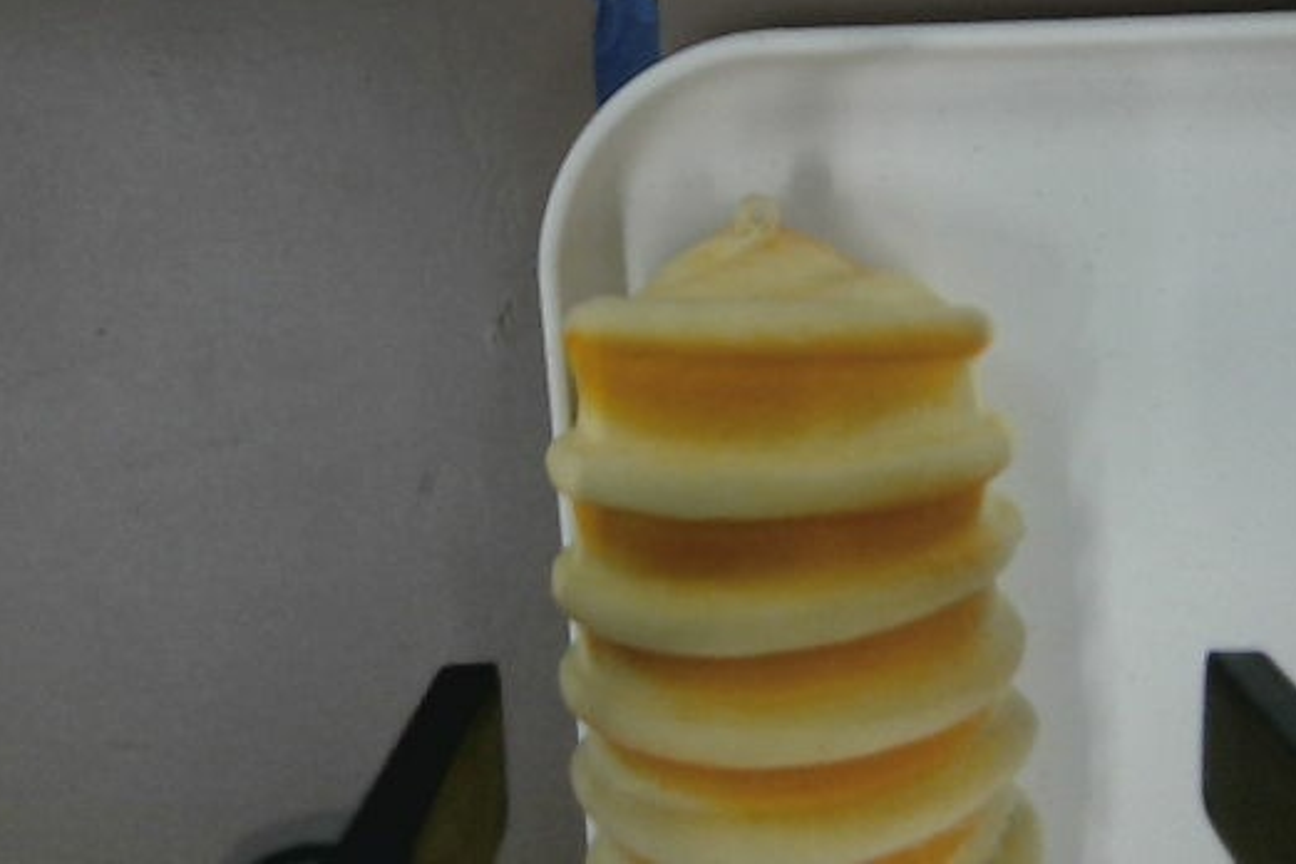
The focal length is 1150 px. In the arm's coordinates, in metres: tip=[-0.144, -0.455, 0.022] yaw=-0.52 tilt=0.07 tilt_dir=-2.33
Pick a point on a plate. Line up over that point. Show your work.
Plate: at (1247, 242)
Going straight down, the gripper lands at: (844, 683)
Gap right in the picture ≈ 0.063 m
Gap up in the picture ≈ 0.057 m
Picture right, in the arm's axes = (cos(yaw), sin(yaw)) = (cos(-0.52), sin(-0.52)) = (0.868, -0.497)
Picture up, in the arm's axes = (-sin(yaw), cos(yaw)) = (0.497, 0.868)
Move = gap right × picture right + gap up × picture up = 0.063 × (0.868, -0.497) + 0.057 × (0.497, 0.868) = (0.083, 0.018) m
New position = tip + move = (-0.144, -0.455) + (0.083, 0.018) = (-0.061, -0.437) m
Length of the move = √(0.083² + 0.018²) = 0.085 m
Already lined up (within 0.02 m)? 0.085 ≥ 0.02, so no
